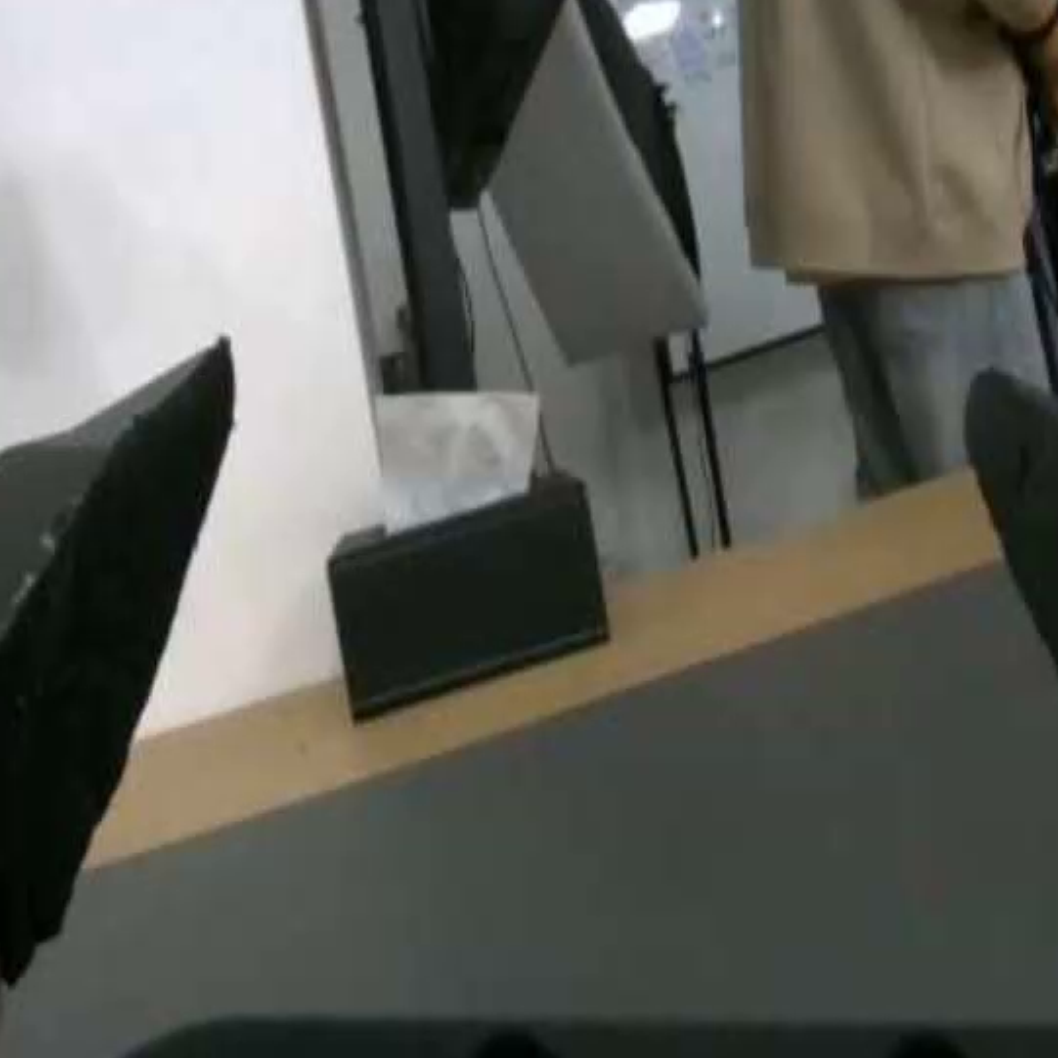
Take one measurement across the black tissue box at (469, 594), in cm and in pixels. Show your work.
Real size ≈ 19.4 cm
Edges: (339, 633), (596, 558)
Size in pixels = √((596 - 339)² + (633 - 558)²) = 268 px
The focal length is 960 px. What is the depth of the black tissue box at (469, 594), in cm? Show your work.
Distance from the camera = focal length · real size / size in pixels = 960 · 19.4 / 268 = 69.5 cm
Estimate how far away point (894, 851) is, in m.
0.36
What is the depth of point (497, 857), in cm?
43.8
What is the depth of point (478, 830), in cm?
46.9
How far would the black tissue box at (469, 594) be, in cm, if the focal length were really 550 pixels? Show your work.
Distance from the camera = focal length · real size / size in pixels = 550 · 19.4 / 268 = 39.8 cm
